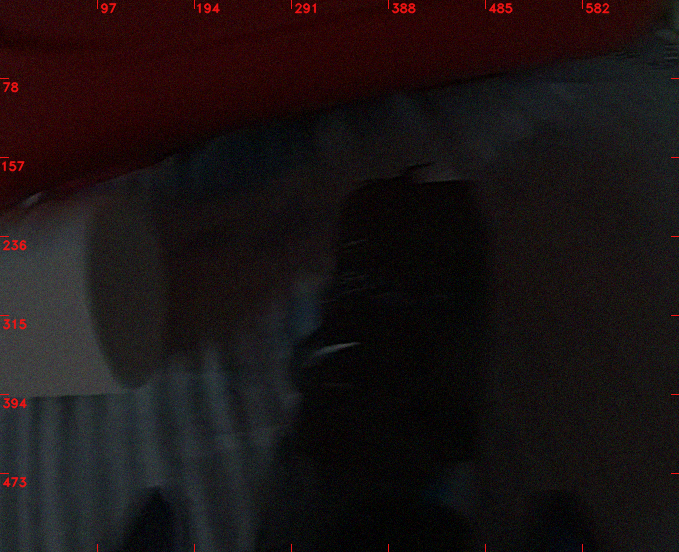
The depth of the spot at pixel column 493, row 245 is 170 millimeters.
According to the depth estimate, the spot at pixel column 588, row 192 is 183 millimeters from the camera.
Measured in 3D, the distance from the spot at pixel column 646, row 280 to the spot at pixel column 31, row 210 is 157 millimeters.
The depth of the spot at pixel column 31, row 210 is 130 millimeters.
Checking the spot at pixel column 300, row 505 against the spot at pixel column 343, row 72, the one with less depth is the spot at pixel column 300, row 505.
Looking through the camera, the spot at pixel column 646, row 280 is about 158 millimeters away.
